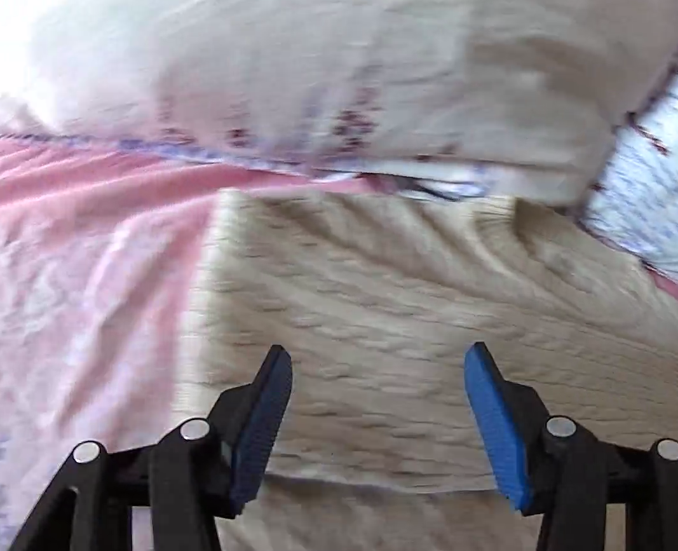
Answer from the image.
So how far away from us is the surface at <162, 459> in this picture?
67 mm
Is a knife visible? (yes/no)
no
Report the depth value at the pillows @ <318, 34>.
154 mm
